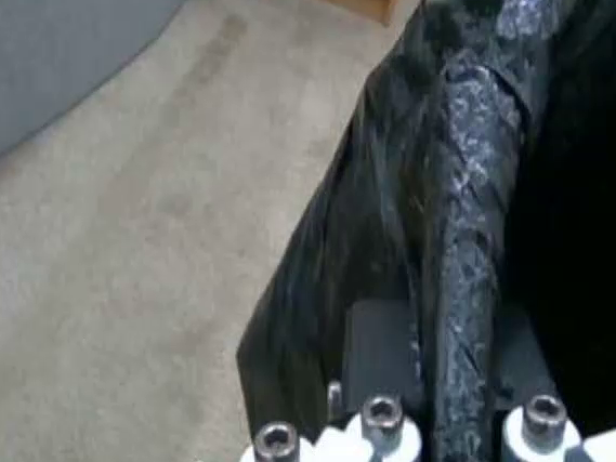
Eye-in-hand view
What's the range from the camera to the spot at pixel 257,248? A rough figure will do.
approximately 72 centimetres

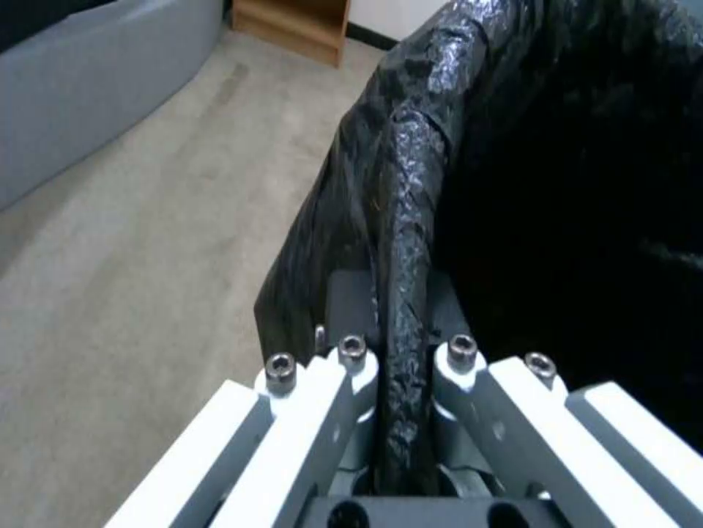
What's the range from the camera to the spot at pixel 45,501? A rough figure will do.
approximately 39 centimetres

